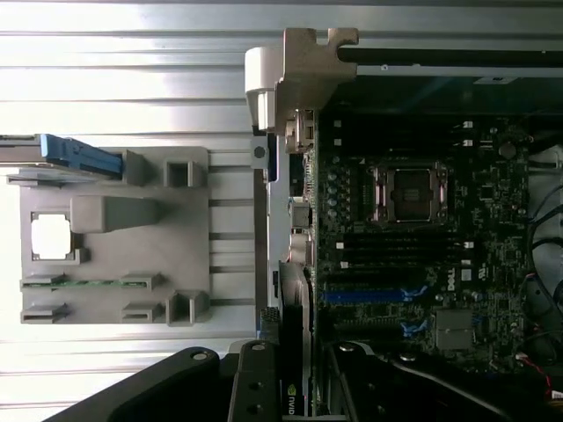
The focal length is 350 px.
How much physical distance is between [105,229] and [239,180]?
17.7cm

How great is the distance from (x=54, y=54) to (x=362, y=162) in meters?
0.384

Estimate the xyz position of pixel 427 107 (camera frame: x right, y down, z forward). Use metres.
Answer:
(0.159, -0.116, 0.372)

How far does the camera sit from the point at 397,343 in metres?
0.404

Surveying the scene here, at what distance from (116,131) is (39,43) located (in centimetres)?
13.8

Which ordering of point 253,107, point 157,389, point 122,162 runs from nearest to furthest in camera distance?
point 157,389, point 253,107, point 122,162

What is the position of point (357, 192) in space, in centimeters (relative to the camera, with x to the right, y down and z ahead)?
(8.7, -2.6, 39.3)

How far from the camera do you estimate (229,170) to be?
1.352 feet

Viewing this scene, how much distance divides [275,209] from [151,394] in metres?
0.177

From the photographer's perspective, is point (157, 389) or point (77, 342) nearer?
point (157, 389)

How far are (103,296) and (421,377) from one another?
40.2 centimetres

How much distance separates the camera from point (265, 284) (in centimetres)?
39.9

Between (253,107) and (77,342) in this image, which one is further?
(77,342)

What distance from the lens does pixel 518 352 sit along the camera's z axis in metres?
0.408

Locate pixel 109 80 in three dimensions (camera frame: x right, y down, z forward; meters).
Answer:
(-0.202, -0.159, 0.406)

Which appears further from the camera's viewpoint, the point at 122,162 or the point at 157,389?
the point at 122,162

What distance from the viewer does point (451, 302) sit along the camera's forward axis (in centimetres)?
40.5

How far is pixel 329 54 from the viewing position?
0.114 metres

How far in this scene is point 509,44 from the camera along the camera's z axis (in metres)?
0.415

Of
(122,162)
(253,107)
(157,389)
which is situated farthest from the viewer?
(122,162)

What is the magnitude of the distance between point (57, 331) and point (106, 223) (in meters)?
0.237

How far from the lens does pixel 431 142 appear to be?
0.397 m

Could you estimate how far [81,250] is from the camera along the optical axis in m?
0.393
